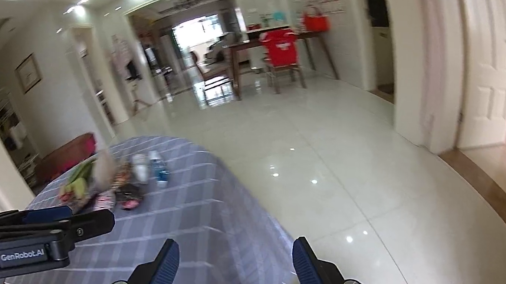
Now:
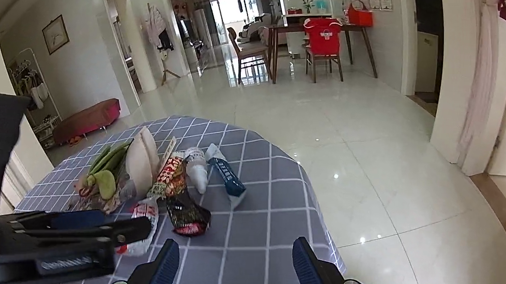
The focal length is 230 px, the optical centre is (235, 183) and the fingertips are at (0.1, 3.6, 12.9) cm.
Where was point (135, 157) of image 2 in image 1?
[100, 166]
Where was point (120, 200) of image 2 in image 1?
[89, 195]
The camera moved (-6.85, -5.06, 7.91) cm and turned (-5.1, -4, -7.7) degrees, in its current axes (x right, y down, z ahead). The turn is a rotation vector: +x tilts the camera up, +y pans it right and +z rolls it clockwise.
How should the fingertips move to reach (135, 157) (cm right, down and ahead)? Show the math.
In image 1: (100, 166)
Lens distortion: too large to triangulate
Depth by eye ≈ 23.3 cm
Right of the camera ≈ -10.9 cm
Down from the camera ≈ -2.9 cm
Offset = (right, down, depth) − fingertips = (-10.9, -2.9, 23.3) − (0.1, 3.6, 12.9) = (-11.0, -6.5, 10.4) cm
Would the fingertips close on that exact spot? no
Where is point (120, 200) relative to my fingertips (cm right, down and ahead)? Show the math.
In image 1: (89, 195)
Lens distortion: large, but it mostly cancels out here
Without the rotation = (89, 195) rotated by (5.1, 4, 7.7) degrees = (111, 157)
Shift in y = 157 − 200 = -43 px
Pixels from centre = 157 − 183 = -26 px
Depth = (focal length × move down − pixels from centre × move ahead) / shift = (230 × (-5.06) − (-26) × 7.91) / (-43) = (-1163.8 − (-205.66)) / (-43) = -958.14 / (-43) = 22.3 cm
Right of the camera ≈ -12.4 cm
Down from the camera ≈ 1.7 cm
Offset = (right, down, depth) − fingertips = (-12.4, 1.7, 22.3) − (0.1, 3.6, 12.9) = (-12.5, -1.9, 9.4) cm
Would the fingertips close on that exact spot? no
